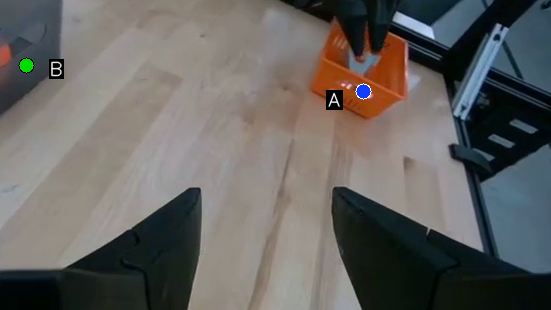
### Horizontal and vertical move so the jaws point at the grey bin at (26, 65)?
Left 190mm, up 19mm.

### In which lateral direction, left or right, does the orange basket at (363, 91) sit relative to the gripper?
Right.

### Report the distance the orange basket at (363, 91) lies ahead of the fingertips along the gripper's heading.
305mm.

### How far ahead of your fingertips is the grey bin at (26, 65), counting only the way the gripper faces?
192mm.

